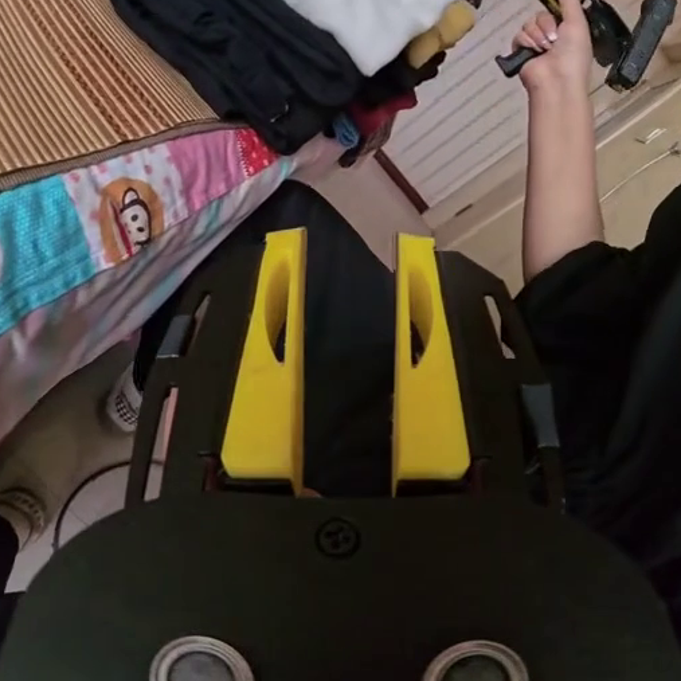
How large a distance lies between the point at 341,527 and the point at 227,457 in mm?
26

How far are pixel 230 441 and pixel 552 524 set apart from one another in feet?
0.19

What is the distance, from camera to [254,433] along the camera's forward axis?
73 mm

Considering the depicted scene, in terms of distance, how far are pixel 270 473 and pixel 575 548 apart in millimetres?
53

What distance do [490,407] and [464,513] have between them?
0.03 m

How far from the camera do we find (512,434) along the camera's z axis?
0.235 ft

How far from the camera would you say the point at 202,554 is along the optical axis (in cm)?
5.3

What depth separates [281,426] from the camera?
7.5cm

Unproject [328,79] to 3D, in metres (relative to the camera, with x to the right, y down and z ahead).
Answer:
(-0.018, -0.321, 0.397)

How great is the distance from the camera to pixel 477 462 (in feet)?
0.23

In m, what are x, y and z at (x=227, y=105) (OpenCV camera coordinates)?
(-0.140, -0.273, 0.382)

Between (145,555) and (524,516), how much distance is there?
0.06 meters

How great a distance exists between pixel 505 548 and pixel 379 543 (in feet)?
0.06

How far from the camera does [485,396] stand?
7.8 cm

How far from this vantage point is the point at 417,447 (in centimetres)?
7.2

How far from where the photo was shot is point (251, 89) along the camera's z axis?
0.40m

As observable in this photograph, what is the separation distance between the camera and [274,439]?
73 millimetres

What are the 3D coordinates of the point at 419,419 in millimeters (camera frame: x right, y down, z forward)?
(16, 16, 75)
